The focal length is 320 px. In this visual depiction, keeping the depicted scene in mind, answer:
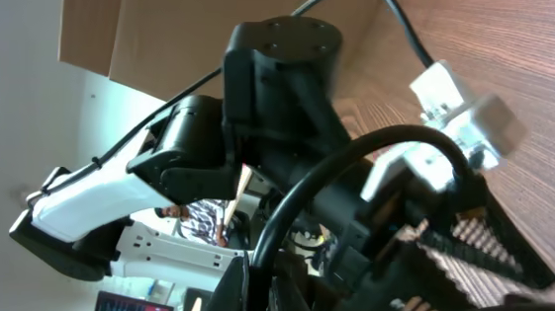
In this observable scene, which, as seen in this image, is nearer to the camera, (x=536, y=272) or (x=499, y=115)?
(x=499, y=115)

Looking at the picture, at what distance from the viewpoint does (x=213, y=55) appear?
33.76 inches

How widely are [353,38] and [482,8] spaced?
0.387m

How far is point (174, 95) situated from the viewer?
91.2 centimetres

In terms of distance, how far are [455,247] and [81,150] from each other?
119.46 inches

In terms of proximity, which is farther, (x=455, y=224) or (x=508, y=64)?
(x=508, y=64)

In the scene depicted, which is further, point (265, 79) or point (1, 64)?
point (1, 64)

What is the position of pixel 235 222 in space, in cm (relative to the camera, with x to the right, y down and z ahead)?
(-34.6, 55.5, 263.9)

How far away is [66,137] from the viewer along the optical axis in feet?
8.560

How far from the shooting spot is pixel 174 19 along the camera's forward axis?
2.656ft

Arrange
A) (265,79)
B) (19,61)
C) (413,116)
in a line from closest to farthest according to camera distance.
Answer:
1. (265,79)
2. (413,116)
3. (19,61)

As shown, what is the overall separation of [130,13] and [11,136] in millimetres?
2608

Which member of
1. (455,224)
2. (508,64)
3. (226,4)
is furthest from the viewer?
(226,4)

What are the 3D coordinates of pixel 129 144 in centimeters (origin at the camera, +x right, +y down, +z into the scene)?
(-12.7, -0.9, 26.8)

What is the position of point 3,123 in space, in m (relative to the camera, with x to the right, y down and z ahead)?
(-2.300, -0.266, 2.534)

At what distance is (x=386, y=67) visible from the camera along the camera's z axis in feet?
2.159

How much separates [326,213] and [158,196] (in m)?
0.135

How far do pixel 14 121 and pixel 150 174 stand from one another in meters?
3.129

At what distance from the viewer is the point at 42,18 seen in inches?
87.95

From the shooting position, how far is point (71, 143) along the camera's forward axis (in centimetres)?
263.0

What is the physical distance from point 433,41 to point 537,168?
0.297 metres

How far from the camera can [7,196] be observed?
281.3cm

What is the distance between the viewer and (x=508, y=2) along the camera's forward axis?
1.378 feet
